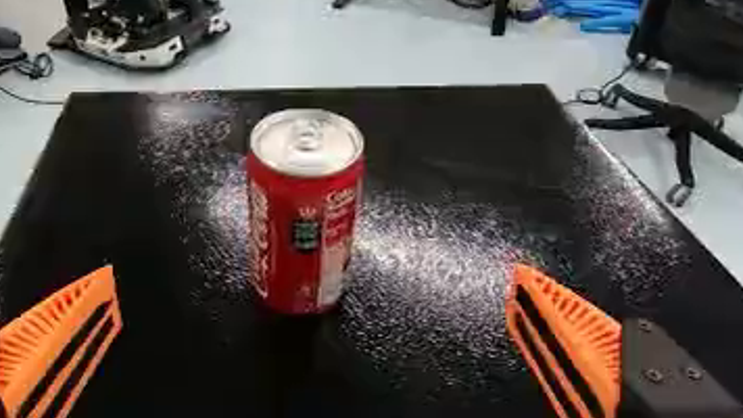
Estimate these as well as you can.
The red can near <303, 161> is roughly 5.3 centimeters across.
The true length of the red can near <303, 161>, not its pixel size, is 11.2 centimeters.
